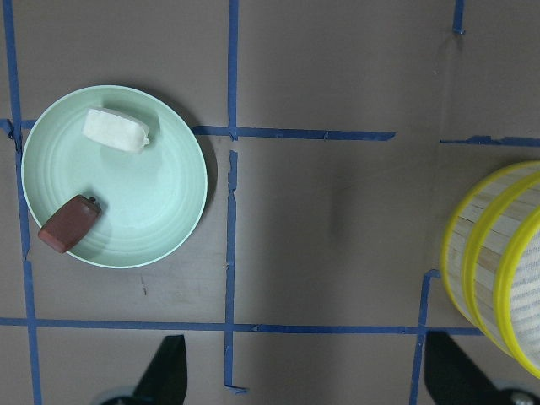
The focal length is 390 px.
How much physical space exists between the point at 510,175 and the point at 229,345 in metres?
0.385

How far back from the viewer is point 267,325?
0.486 m

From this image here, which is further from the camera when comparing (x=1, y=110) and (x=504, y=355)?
(x=504, y=355)

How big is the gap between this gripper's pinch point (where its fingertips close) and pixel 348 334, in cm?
35.6

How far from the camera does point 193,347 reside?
0.489m

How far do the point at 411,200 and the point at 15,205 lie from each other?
0.461 metres

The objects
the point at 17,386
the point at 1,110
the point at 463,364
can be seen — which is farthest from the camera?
the point at 17,386

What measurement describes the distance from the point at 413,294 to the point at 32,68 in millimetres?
510

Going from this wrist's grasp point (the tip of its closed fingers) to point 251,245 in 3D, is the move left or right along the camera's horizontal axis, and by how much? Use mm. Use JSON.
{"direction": "left", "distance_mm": 37}

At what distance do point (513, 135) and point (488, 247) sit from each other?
0.151 metres

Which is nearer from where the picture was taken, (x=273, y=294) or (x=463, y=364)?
(x=463, y=364)

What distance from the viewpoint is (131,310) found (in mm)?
478

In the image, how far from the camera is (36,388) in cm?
49.4

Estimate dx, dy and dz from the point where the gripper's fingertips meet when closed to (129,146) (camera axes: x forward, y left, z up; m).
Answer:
(0.236, 0.157, 0.116)

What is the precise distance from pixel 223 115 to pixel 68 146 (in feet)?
0.572

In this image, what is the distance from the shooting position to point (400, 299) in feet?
1.586

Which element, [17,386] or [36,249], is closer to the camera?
[36,249]

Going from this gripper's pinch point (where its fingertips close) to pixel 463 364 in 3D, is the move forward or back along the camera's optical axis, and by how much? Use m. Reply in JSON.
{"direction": "back", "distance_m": 0.039}

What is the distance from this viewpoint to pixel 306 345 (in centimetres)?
49.2

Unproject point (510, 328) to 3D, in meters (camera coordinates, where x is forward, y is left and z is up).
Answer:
(0.362, -0.221, -0.116)

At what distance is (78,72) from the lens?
427mm

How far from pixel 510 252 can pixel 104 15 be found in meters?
0.470

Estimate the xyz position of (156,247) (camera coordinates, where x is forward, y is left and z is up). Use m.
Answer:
(0.449, 0.133, -0.050)

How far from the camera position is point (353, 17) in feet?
1.391

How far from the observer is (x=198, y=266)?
1.542 ft

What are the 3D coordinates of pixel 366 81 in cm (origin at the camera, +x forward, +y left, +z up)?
(43.6, -10.5, 13.7)

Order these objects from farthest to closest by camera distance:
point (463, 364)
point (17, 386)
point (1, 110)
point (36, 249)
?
1. point (17, 386)
2. point (36, 249)
3. point (1, 110)
4. point (463, 364)
